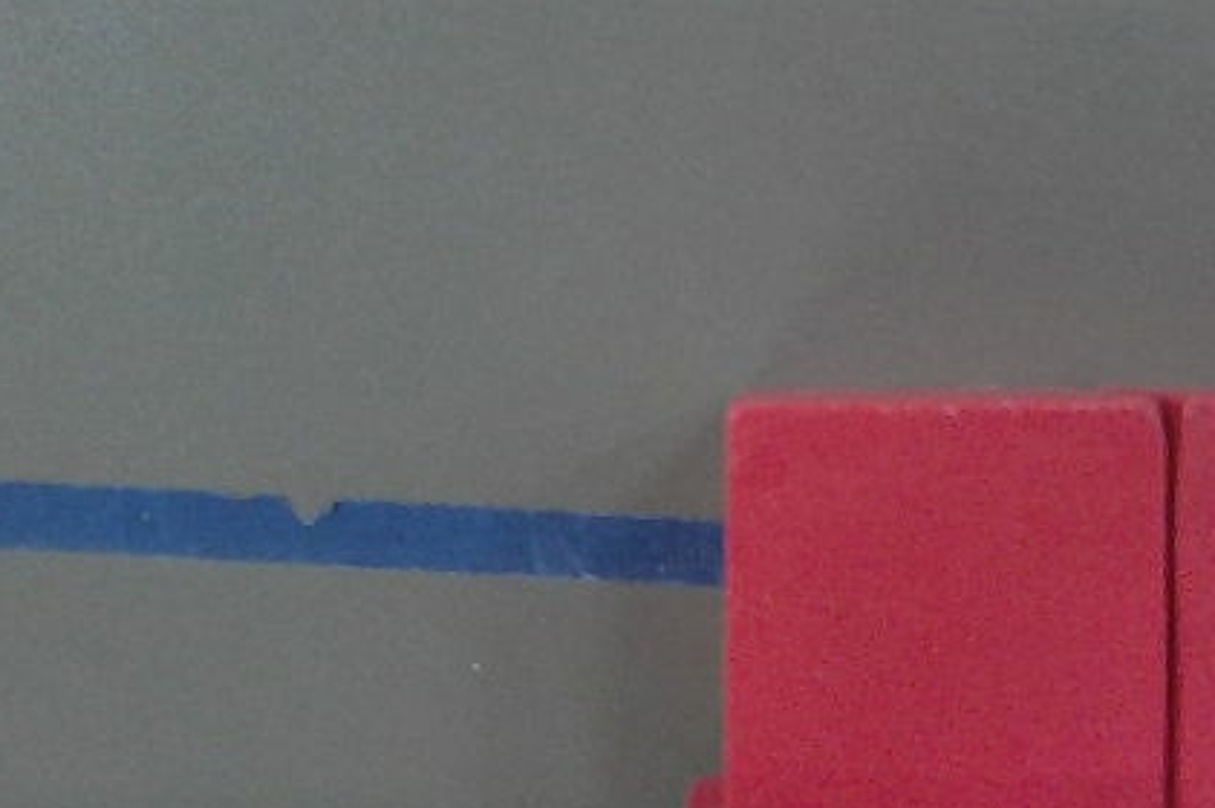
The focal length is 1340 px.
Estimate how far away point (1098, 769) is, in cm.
15.0
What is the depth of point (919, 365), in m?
0.199
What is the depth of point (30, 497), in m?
0.197
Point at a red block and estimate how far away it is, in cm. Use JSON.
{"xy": [945, 558], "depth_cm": 15.0}
